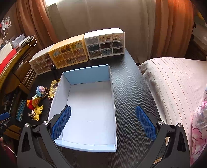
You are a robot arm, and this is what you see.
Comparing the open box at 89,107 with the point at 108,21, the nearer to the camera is the open box at 89,107.
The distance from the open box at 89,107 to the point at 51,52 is 32 cm.
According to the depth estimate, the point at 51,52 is 30 cm from the camera.
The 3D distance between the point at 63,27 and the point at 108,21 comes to 49 cm.
